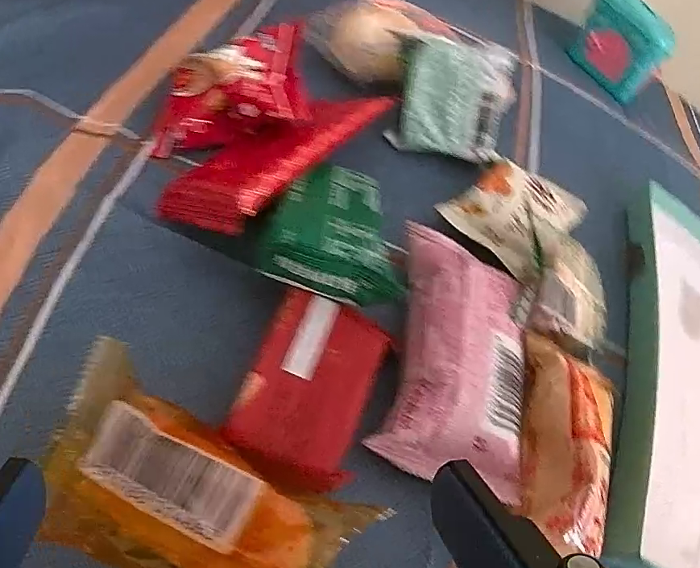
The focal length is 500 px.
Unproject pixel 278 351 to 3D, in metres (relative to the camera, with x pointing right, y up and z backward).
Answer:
(-0.026, -0.024, -0.177)

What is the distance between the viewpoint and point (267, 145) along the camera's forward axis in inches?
8.60

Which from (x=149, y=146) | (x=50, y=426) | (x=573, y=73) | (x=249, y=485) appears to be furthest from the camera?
(x=573, y=73)

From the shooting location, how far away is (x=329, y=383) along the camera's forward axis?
0.176 meters

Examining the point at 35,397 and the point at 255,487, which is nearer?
the point at 255,487

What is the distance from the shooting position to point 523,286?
20.9 centimetres

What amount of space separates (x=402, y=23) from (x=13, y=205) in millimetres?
239

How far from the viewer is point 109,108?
0.248m

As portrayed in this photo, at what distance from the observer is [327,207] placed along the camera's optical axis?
19.9cm

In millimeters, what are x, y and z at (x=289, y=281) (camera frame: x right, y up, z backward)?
(-23, 1, -190)

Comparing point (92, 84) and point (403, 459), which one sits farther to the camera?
point (92, 84)

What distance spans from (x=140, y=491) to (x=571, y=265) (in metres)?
0.206

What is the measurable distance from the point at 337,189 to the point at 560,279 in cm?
10.9

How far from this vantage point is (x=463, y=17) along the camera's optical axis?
0.385 m

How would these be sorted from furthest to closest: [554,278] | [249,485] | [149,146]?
[149,146], [554,278], [249,485]

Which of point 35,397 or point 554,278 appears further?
point 554,278

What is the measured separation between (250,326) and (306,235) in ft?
0.169

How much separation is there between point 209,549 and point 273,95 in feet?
0.630

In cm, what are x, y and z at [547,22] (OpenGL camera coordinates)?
(22.1, 27.0, -43.8)

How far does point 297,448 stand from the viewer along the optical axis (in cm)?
16.3

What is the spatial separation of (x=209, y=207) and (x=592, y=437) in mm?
179

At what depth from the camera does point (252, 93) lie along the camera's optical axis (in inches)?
8.53

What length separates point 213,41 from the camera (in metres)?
0.295
